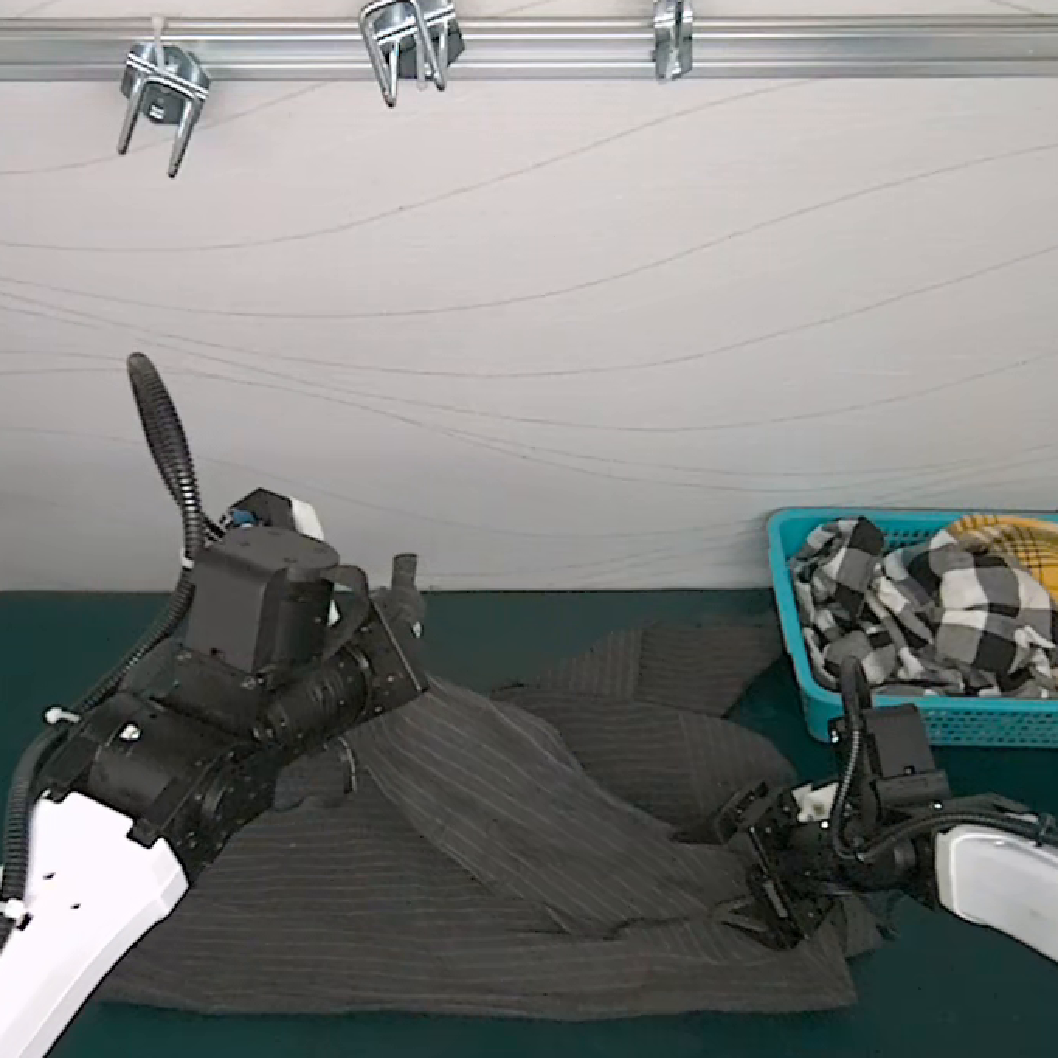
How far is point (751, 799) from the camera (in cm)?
88.2
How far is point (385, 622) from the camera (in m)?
0.642
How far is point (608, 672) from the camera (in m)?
1.167
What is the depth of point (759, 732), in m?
1.107
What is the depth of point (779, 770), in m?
1.079
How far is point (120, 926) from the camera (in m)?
0.486
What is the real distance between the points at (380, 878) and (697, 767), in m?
0.319
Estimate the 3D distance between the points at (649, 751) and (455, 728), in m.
0.356
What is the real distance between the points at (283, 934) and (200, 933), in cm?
7.0
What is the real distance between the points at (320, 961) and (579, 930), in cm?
21.8
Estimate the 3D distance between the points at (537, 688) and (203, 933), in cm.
40.5
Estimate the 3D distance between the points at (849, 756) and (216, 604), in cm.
46.4
